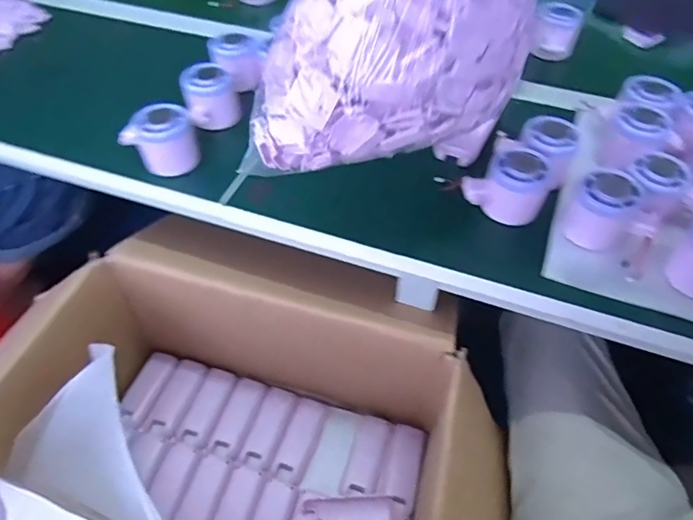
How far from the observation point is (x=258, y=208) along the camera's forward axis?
1.646ft

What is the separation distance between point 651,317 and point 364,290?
27.4 centimetres

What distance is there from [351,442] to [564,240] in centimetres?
35.6

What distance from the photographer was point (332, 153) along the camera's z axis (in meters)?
0.387

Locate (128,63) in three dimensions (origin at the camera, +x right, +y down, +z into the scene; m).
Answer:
(-0.336, -0.304, 0.785)

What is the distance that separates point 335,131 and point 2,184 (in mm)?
724

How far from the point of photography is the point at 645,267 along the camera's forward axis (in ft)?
1.495

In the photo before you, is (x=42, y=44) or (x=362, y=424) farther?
(x=42, y=44)

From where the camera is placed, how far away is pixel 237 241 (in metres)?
0.609

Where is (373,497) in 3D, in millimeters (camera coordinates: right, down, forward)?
(32, 277, 594)

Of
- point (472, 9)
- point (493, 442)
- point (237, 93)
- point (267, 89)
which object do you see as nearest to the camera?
point (472, 9)

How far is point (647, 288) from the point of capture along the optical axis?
445mm

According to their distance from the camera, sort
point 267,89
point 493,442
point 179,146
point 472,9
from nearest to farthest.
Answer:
point 472,9
point 267,89
point 179,146
point 493,442

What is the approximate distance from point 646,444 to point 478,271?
285mm

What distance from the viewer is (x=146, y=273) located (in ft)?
1.871

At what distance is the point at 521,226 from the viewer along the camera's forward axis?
496 millimetres

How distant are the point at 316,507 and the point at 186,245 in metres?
0.339

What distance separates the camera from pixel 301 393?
685 mm

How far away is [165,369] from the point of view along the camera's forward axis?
26.99 inches

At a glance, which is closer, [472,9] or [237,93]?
[472,9]

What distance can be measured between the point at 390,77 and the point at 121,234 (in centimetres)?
89.3

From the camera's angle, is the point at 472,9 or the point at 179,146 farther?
the point at 179,146

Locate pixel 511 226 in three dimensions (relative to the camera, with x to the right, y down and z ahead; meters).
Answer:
(0.161, -0.032, 0.496)
